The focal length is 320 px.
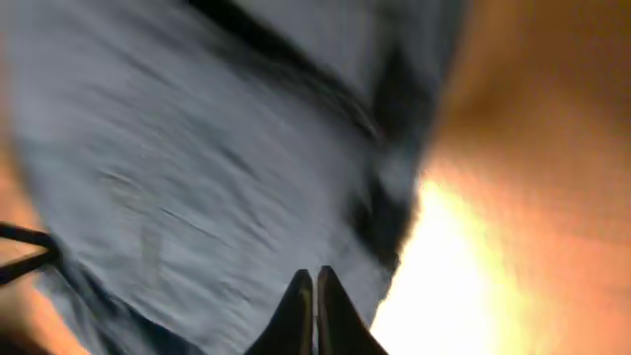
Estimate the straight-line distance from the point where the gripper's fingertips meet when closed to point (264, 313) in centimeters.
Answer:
11.7

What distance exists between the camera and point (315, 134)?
0.16m

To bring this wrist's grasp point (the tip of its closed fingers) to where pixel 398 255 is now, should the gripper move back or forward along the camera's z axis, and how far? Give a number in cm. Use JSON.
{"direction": "forward", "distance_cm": 5.9}

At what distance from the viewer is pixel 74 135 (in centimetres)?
23.3

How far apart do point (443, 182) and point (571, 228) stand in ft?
0.16

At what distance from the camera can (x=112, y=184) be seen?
0.751 ft

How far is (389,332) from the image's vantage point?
164 millimetres

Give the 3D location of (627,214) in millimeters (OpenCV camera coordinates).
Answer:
(115, 14, 115)

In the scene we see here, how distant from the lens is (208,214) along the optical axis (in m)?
0.20

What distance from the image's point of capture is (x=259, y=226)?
185mm

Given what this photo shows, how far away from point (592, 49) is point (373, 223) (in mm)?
106

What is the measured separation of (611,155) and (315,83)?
0.12 meters

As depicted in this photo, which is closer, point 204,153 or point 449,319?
point 449,319

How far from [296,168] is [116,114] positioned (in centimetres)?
13.5

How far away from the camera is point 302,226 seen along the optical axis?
6.82 inches

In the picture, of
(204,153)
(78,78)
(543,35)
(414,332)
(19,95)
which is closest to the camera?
(543,35)

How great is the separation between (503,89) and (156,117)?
0.19 meters

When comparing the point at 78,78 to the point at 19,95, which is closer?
the point at 78,78

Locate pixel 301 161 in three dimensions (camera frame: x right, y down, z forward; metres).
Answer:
(-0.006, -0.008, 0.164)

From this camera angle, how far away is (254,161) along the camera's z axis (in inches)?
6.94

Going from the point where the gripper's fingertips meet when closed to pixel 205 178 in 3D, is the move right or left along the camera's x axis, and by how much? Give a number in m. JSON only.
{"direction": "left", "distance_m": 0.065}

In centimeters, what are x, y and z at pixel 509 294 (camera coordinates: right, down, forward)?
(8.5, 5.1, 13.7)

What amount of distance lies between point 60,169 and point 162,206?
0.352ft

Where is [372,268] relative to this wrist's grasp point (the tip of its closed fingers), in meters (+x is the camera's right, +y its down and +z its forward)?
(0.030, 0.012, 0.065)

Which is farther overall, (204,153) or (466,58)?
(204,153)

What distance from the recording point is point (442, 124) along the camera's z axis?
0.13m

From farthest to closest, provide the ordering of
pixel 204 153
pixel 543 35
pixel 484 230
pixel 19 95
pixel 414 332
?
pixel 19 95 → pixel 204 153 → pixel 414 332 → pixel 484 230 → pixel 543 35
